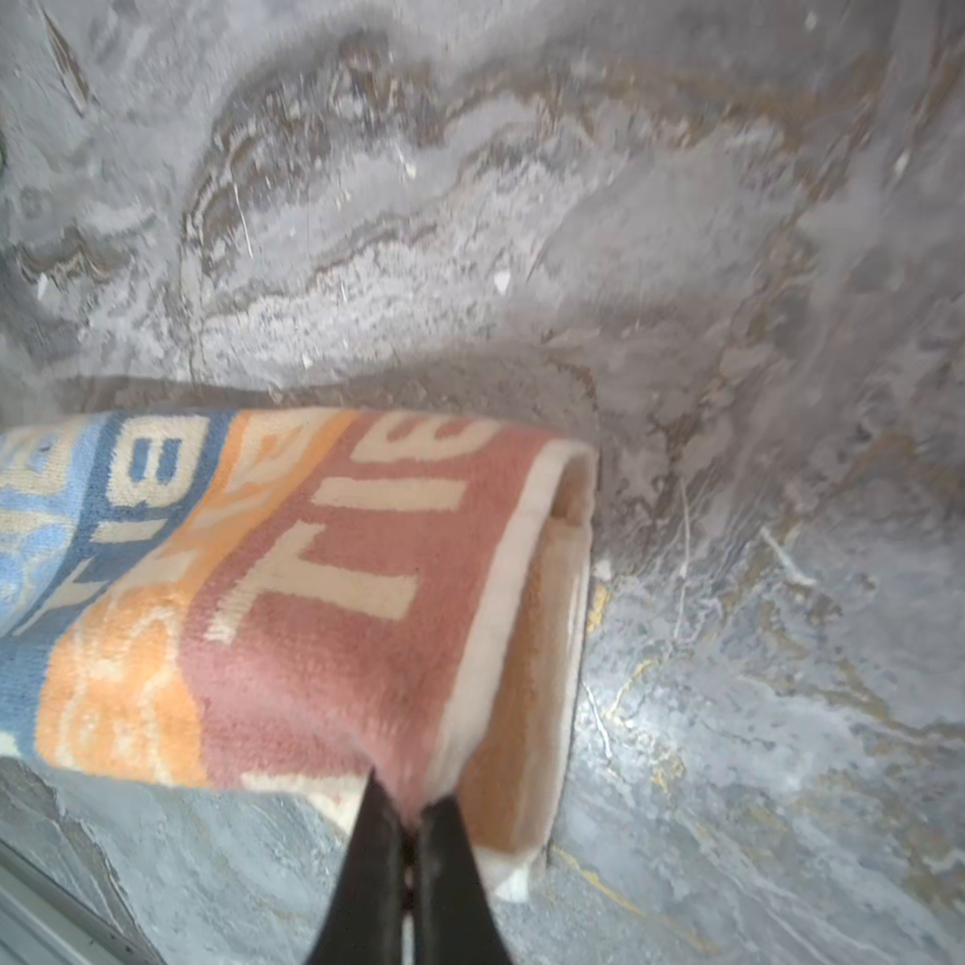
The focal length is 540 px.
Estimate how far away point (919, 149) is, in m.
0.12
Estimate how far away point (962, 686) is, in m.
0.12
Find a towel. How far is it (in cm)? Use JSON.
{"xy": [254, 601], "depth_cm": 11.3}
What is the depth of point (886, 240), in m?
0.12
